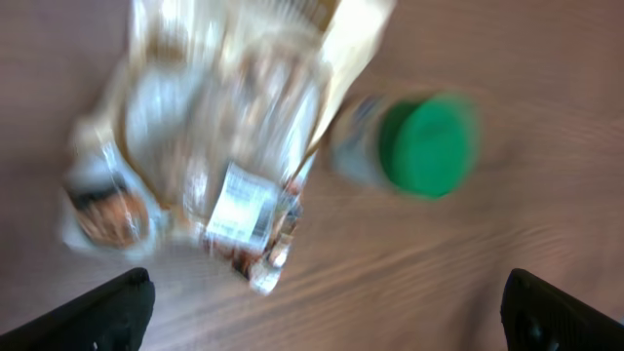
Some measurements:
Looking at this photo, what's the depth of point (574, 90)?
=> ~428 millimeters
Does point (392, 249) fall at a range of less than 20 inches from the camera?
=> Yes
